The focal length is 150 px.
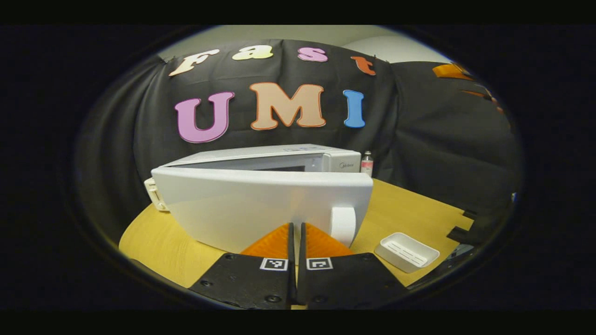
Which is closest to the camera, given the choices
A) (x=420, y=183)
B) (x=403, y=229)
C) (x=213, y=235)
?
(x=213, y=235)

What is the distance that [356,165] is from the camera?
29.4 cm

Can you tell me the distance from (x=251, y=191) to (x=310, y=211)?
0.065 meters

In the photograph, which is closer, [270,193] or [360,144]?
[270,193]

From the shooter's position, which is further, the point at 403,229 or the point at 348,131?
the point at 348,131

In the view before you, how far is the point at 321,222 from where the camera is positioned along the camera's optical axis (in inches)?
6.10

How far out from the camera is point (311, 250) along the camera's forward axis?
93 millimetres

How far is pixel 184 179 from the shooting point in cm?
14.5

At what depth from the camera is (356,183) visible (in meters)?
0.133

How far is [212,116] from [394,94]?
1050 millimetres

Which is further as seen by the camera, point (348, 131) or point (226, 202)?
point (348, 131)

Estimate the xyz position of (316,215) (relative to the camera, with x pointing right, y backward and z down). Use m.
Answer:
(0.019, -0.151, 0.054)

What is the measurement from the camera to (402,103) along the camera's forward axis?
667 millimetres

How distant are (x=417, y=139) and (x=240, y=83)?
105.0 cm

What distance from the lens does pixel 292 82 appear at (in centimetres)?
60.3

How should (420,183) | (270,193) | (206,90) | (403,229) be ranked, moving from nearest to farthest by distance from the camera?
(270,193)
(403,229)
(206,90)
(420,183)

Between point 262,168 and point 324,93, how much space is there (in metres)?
0.632

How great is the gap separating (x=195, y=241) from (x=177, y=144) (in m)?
0.516

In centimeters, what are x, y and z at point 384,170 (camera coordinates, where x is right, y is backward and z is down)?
(57.4, -86.8, -0.4)

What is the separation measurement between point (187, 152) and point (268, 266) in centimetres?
70.5

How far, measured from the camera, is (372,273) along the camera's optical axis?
0.053 meters

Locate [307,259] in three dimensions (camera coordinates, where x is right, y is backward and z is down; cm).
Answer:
(0.5, -7.3, 5.9)

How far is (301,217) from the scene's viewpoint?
154 mm
